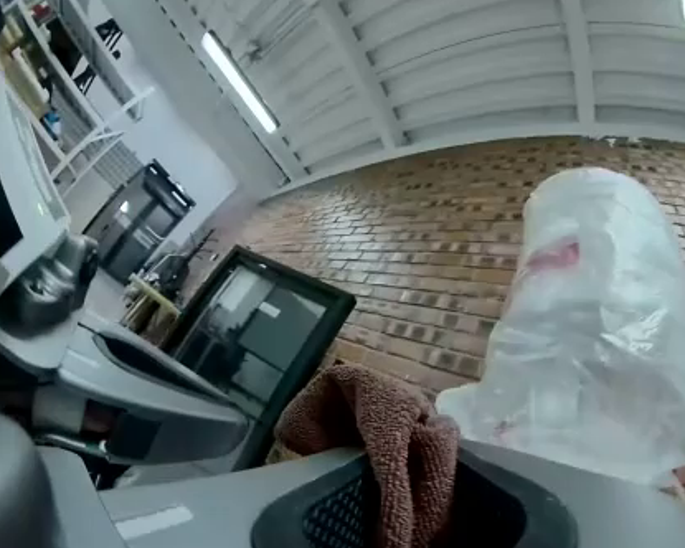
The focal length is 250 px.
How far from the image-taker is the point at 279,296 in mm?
595

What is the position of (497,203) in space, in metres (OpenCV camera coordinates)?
(0.596, -0.304, 0.864)

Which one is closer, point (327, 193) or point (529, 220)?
point (529, 220)

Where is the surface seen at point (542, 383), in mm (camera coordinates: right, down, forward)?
(152, 84, 140)

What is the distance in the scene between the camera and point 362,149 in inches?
99.69

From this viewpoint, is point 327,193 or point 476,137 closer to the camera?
point 476,137

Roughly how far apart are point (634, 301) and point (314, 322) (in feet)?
1.668

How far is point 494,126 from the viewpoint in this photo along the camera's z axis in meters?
1.566

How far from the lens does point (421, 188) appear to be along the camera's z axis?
126.8 cm

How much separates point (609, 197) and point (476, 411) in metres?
0.307

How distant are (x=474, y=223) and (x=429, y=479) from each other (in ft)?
3.155

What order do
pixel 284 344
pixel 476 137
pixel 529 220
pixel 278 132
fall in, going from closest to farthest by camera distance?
pixel 529 220 → pixel 284 344 → pixel 476 137 → pixel 278 132

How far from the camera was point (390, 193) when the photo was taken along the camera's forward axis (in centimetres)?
142.9

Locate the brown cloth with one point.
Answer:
(388, 444)

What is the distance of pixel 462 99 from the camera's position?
159.0 cm

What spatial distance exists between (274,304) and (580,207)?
595mm

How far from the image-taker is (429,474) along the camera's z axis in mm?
63

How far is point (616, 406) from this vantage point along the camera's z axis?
0.297ft
